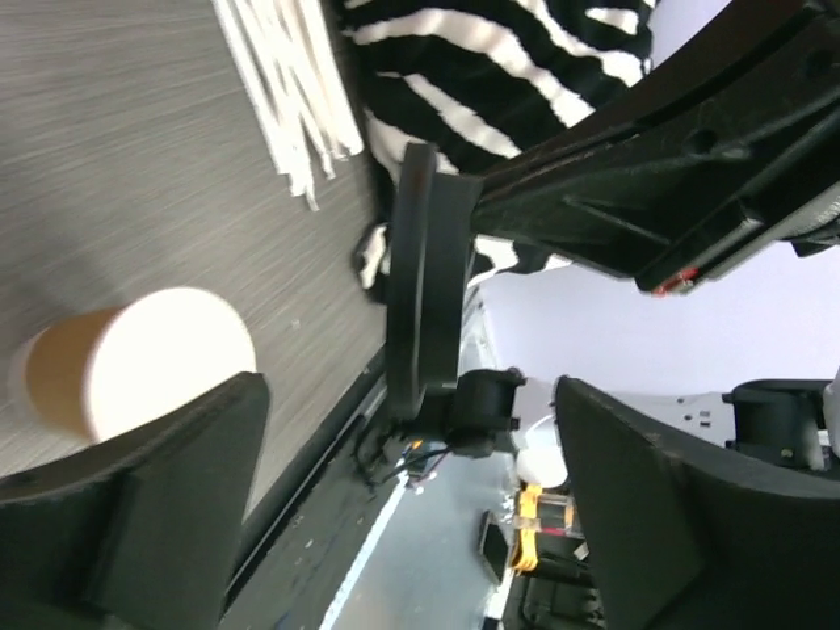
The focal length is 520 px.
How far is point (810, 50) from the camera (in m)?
0.146
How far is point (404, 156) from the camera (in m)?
0.144
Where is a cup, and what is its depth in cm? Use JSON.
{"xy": [106, 370], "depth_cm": 21.1}
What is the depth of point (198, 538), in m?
0.100
